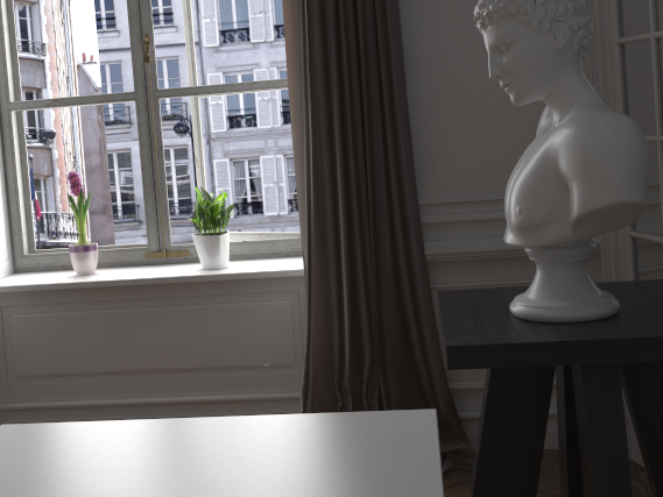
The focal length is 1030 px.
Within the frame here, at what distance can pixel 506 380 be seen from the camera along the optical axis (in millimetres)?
2918

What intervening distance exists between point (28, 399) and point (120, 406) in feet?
1.41

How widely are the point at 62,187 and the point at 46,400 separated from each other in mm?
3249

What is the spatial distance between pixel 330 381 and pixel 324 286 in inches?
14.1

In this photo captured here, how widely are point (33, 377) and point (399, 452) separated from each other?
3105 millimetres

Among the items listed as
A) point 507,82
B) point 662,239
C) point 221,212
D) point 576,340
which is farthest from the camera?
point 221,212

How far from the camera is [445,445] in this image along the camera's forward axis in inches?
154

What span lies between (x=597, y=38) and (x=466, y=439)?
60.5 inches

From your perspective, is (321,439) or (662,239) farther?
(662,239)

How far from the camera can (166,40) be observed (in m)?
7.47

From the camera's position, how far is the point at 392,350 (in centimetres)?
392

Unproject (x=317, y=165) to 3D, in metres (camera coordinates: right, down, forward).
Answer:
(-0.05, -0.31, 3.90)

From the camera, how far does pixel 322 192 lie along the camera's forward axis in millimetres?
3889

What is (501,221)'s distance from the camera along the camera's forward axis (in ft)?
13.0

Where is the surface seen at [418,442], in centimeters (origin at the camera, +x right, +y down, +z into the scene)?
(15, 34, 188)

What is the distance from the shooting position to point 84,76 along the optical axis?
294 inches

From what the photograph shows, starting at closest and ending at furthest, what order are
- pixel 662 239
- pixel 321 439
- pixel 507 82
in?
pixel 321 439 < pixel 507 82 < pixel 662 239

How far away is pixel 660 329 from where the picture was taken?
261 centimetres

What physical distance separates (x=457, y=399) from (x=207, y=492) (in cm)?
249

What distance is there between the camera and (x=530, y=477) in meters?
2.95

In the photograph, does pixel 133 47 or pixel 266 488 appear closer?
pixel 266 488

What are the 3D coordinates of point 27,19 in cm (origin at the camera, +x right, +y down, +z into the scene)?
(-224, -169, 735)
